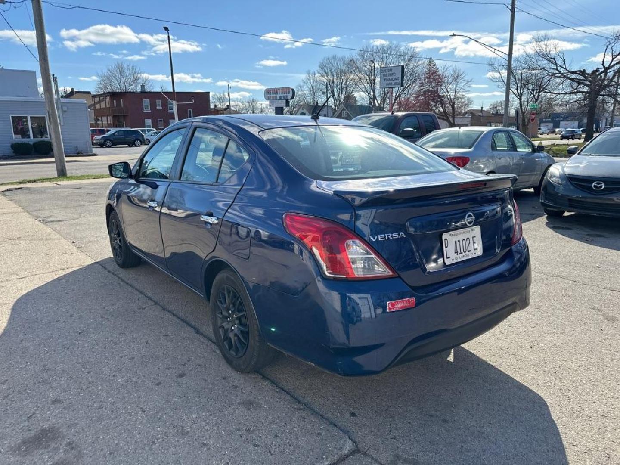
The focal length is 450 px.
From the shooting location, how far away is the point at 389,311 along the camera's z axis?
7.28 ft

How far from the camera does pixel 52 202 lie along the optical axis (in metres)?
9.77

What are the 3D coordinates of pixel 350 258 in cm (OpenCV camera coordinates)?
(20, 13, 222)

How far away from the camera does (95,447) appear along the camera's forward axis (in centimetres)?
229

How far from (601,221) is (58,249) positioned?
28.0 feet

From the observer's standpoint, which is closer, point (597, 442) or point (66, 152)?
point (597, 442)

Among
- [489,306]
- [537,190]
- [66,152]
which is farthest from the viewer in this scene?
[66,152]

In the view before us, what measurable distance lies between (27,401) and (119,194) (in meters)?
2.57

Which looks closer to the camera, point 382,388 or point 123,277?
point 382,388

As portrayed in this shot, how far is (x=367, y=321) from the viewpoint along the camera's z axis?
7.19 feet

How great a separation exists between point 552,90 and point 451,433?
3786cm

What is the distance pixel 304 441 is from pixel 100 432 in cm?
109

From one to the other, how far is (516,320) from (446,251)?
1.78 meters

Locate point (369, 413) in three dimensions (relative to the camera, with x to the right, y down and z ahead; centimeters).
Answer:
(34, 105, 260)

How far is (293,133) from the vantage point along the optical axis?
3193 millimetres

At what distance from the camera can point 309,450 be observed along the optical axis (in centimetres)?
227

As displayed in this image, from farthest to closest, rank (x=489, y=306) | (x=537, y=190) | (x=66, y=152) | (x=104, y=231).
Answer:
(x=66, y=152) > (x=537, y=190) > (x=104, y=231) > (x=489, y=306)

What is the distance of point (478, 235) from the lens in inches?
104

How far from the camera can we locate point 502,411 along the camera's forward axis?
8.54 ft

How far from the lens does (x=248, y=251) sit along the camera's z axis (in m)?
2.65

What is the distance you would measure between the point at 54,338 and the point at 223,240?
1.73 meters

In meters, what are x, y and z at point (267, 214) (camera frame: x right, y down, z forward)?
(-0.24, -0.10, 2.57)
